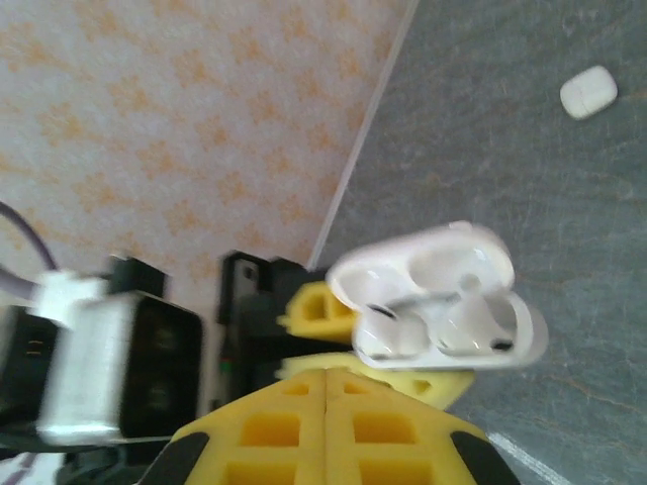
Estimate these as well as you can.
So how far away from us is the surface at (x=268, y=146) in this picture?
Answer:
0.674 m
What's the length of the vector from the open case at (x=445, y=293) to the surface at (x=268, y=146)?
Answer:
0.598 m
How far away does the open case at (x=445, y=293) sit from the point where this was shot?
Answer:
0.119 m
How far would I have to move to get from the surface at (x=172, y=211) to the surface at (x=224, y=60) in a straight line?
Answer:
0.246 m
So which is further, the surface at (x=172, y=211) or the surface at (x=536, y=218)?
Answer:
The surface at (x=172, y=211)
the depth at the surface at (x=224, y=60)?
Answer:
0.597 m
Let me know the depth of the surface at (x=442, y=233).
Answer:
0.111 m
Which sits further from the lens, the surface at (x=547, y=153) or the surface at (x=395, y=327)?
Answer:
The surface at (x=547, y=153)
